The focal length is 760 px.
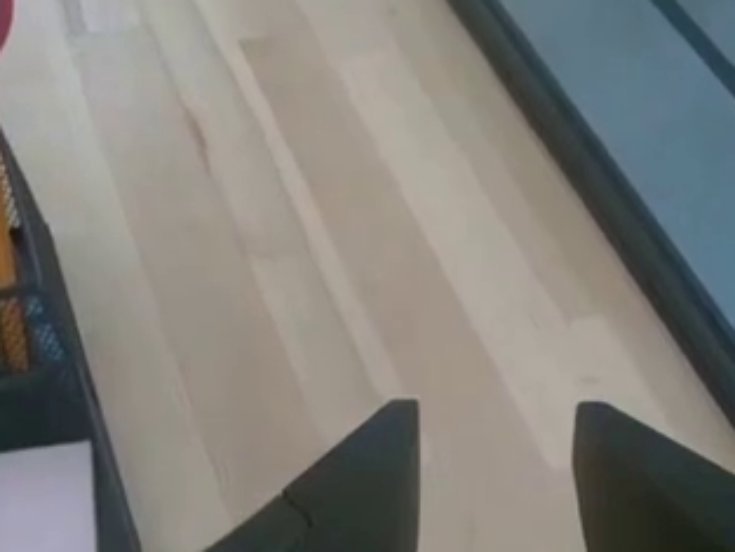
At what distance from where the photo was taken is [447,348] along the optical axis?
0.364 meters

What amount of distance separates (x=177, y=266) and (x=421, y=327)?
4.74 inches

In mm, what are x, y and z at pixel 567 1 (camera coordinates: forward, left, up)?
(1828, -475, 648)

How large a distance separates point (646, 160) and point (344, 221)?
132.8cm

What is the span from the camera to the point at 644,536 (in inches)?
2.99

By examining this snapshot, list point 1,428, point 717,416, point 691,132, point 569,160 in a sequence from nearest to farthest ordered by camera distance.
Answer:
point 1,428
point 717,416
point 569,160
point 691,132

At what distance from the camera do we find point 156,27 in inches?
18.32

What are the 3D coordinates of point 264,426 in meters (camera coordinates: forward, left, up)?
(0.335, 0.044, -0.065)

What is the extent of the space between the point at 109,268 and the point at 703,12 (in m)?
1.887

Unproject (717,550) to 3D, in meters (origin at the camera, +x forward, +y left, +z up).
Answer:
(0.061, -0.029, -0.023)

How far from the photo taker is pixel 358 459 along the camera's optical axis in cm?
8.5

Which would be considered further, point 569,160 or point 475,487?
point 569,160

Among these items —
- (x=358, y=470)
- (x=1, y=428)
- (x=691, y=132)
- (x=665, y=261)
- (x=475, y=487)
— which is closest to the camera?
(x=358, y=470)

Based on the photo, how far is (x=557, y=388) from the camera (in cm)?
35.7

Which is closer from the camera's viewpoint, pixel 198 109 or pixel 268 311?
pixel 268 311

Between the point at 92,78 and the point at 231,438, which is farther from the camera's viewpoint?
the point at 92,78

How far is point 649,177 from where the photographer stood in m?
1.546

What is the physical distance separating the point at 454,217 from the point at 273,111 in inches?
4.66

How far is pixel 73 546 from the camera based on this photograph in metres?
0.288

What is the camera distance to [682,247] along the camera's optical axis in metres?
1.453

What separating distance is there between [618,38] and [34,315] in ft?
5.723

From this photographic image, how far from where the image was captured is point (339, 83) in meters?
0.456

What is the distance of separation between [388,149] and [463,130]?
1.88 inches
